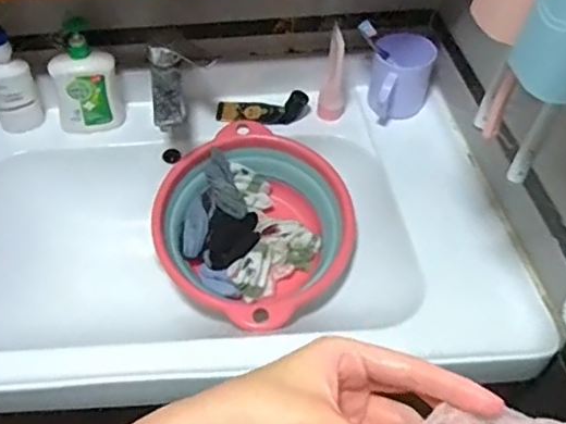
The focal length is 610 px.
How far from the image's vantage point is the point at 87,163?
0.93m

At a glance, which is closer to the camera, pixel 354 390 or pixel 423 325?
pixel 354 390

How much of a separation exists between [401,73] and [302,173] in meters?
0.20

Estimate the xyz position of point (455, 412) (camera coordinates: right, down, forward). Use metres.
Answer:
(0.078, 0.092, 0.315)

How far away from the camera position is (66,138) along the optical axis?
2.936ft

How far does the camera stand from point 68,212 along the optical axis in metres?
0.95

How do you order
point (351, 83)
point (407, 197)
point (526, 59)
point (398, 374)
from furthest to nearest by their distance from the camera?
point (351, 83), point (407, 197), point (526, 59), point (398, 374)

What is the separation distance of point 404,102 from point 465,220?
0.20m

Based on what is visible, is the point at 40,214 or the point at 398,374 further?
the point at 40,214

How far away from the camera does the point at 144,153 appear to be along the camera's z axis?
94.8 centimetres

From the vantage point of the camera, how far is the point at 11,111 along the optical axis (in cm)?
89.4

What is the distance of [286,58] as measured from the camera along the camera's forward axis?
978mm

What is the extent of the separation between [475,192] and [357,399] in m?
0.59

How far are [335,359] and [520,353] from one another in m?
0.45

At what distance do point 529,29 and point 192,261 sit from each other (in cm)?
58.1

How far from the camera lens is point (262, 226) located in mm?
927

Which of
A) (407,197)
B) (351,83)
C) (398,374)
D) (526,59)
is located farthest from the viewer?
(351,83)

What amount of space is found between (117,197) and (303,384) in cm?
71.1

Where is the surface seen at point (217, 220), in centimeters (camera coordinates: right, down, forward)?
(-10.0, 1.0, 91.3)

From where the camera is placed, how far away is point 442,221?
84.9 cm

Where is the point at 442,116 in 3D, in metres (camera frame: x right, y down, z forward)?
(0.238, -0.149, 0.963)

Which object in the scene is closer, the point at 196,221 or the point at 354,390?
the point at 354,390

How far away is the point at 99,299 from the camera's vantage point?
992 millimetres
